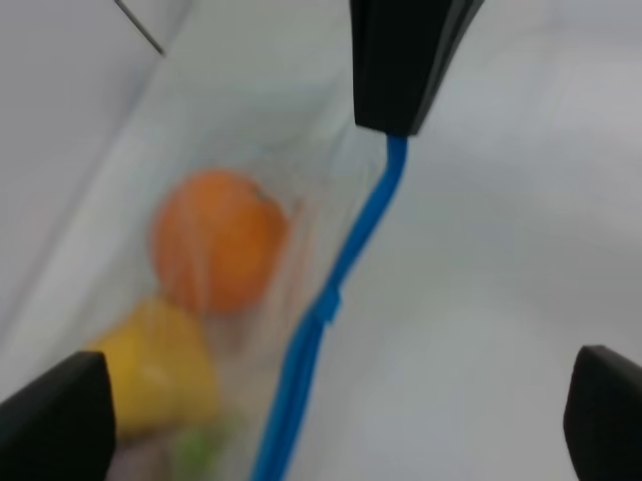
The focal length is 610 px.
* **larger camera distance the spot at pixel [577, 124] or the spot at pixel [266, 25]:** The spot at pixel [266, 25].
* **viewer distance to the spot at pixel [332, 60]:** 43.3 centimeters.
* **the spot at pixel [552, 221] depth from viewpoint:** 34.1 centimeters.
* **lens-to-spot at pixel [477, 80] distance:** 39.9 centimeters.
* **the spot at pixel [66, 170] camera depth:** 46.6 centimeters.
